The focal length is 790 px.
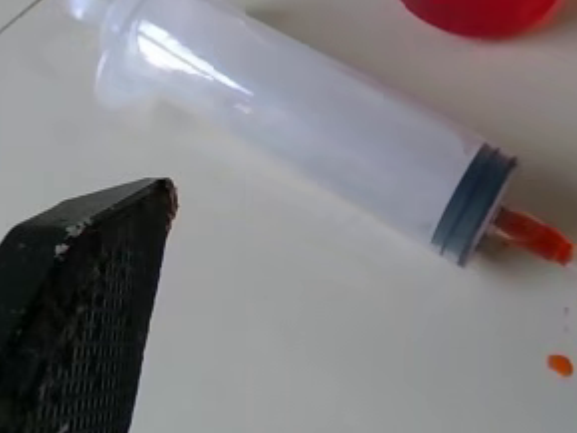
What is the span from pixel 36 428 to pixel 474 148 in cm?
18.1

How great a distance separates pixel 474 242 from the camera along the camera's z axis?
22.8 centimetres

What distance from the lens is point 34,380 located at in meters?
0.067

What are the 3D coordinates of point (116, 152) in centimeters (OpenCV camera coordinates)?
(-5.9, -2.2, 27.9)

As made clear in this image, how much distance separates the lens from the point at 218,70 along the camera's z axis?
254 mm

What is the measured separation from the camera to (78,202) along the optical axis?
0.092 m

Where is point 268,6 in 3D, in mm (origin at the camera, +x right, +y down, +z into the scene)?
(-8, -79, 296)

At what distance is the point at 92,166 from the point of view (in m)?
0.278

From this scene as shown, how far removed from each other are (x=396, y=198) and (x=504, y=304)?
0.048m

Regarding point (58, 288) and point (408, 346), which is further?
point (408, 346)

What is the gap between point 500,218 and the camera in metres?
0.232

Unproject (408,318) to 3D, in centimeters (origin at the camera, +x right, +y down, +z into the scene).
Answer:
(3.7, 3.1, 24.5)

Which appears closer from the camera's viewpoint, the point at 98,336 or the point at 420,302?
the point at 98,336

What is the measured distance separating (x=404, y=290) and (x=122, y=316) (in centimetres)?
17.0

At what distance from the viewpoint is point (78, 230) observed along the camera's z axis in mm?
77

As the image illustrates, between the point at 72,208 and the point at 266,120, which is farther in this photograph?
the point at 266,120

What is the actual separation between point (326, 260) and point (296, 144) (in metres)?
0.039

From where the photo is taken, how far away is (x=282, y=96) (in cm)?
24.5

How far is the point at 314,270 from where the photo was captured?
0.254 meters

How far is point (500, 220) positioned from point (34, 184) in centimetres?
15.6

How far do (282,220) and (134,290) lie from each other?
0.558 feet
